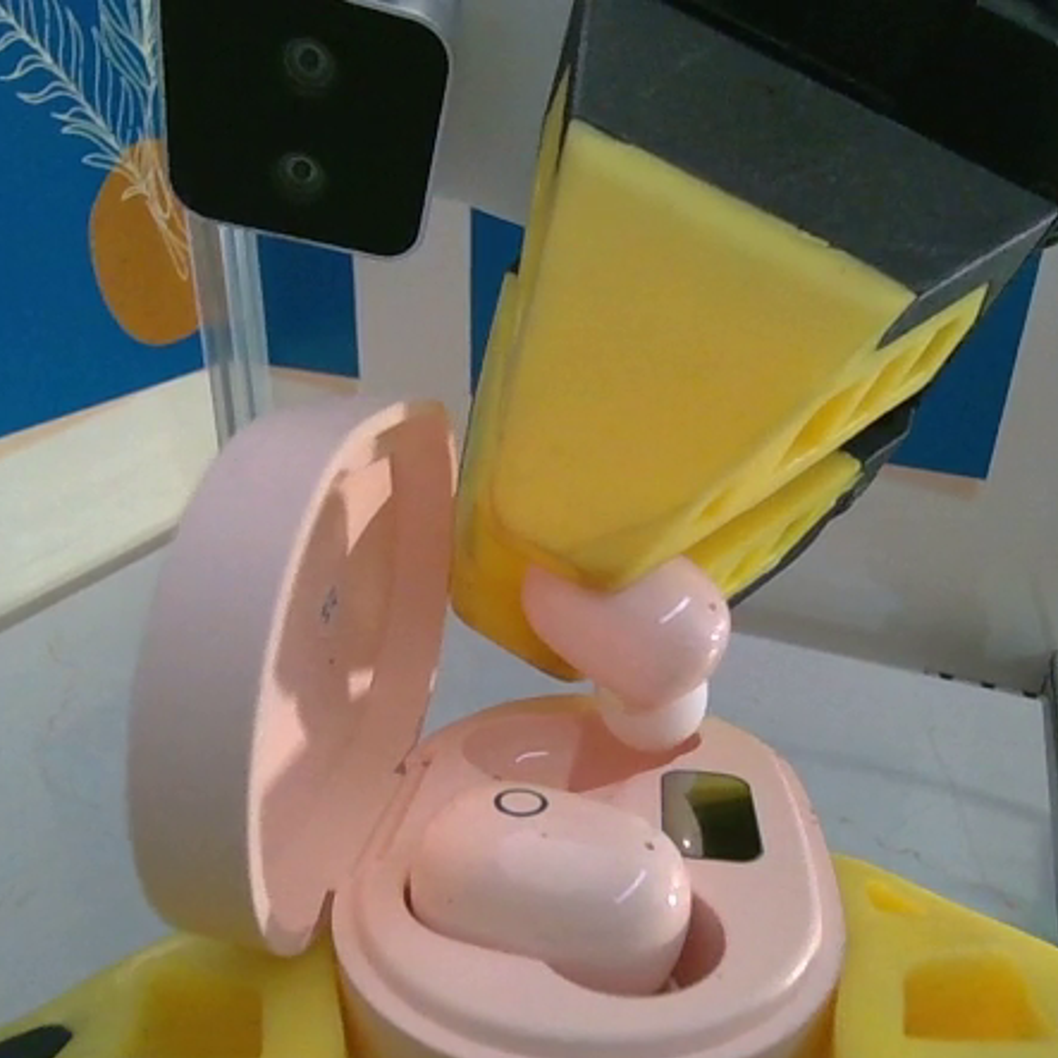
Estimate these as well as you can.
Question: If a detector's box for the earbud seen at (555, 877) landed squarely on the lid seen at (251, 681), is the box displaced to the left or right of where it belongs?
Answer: Left.

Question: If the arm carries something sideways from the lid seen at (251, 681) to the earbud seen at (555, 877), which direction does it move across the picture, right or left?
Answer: Right.

